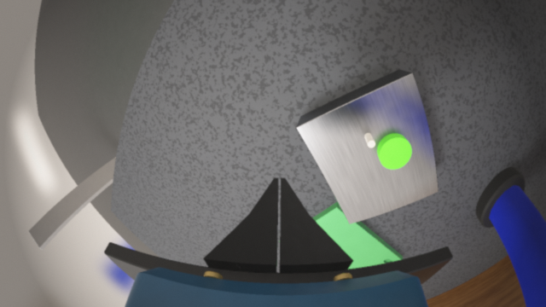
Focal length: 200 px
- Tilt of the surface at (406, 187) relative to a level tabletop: 0°
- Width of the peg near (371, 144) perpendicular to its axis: 0.005 meters
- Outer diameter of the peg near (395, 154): 0.026 meters
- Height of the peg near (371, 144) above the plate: 0.013 meters
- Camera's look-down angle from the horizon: 58°
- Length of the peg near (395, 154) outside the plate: 0.008 meters
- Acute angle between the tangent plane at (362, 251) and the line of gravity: 90°
